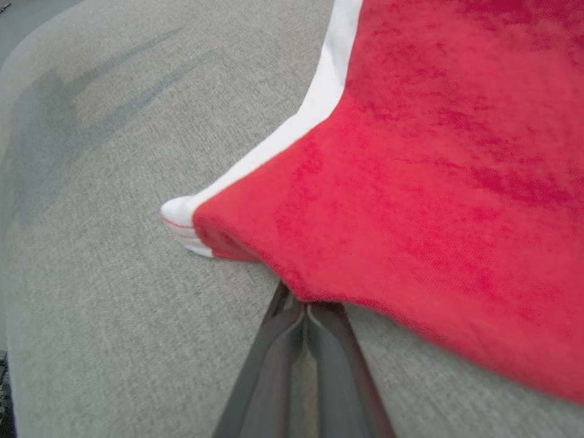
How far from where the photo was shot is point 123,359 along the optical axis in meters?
0.100

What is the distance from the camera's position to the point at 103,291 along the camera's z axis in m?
0.116

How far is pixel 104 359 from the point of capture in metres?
0.101

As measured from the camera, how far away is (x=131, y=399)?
9.3 centimetres
